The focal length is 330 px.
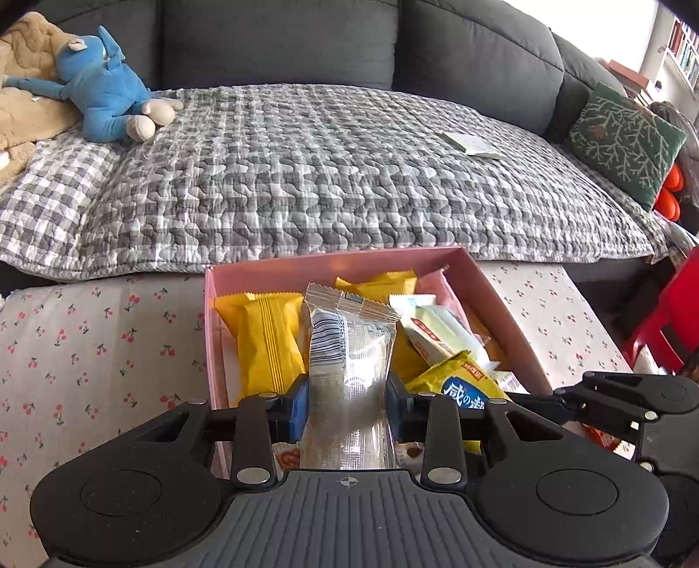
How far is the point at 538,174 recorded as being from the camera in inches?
18.81

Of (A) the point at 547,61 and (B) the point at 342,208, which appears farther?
(A) the point at 547,61

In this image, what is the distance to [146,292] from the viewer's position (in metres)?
0.273

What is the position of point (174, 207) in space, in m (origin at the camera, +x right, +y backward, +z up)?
(-0.180, -0.291, 0.098)

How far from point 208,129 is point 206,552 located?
20.18 inches

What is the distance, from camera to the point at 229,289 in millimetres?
269

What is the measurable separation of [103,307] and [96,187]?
20.8 centimetres

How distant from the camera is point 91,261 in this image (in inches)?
10.16

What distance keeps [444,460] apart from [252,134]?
45.4cm

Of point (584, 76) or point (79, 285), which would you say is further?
point (584, 76)

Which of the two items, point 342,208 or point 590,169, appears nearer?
point 342,208

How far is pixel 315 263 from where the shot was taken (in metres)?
0.282

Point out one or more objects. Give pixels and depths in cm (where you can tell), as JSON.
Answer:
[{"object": "pink box", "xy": [499, 308], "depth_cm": 28.6}, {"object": "clear wrapped snack", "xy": [350, 363]}, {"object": "checked quilt", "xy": [350, 184], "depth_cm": 34.3}, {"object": "grey sofa", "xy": [306, 44], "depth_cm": 54.7}]

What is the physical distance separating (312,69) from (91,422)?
743mm

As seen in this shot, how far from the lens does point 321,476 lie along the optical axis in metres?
0.061

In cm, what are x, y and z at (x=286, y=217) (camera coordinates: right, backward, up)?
(-6.4, -31.8, 8.6)

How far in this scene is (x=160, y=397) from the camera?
21.9 centimetres

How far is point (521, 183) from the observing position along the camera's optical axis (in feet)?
1.402
